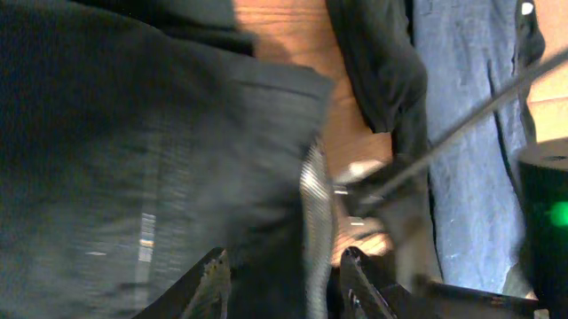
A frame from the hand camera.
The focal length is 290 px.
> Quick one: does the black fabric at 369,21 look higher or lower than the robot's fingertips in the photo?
higher
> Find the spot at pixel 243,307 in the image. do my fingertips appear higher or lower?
higher
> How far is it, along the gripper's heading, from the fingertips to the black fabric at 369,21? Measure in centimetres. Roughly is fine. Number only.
23
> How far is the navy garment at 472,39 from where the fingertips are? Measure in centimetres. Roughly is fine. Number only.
43
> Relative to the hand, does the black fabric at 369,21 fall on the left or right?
right
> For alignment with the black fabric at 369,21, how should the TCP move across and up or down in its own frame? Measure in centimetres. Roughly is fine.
right 8 and up 7
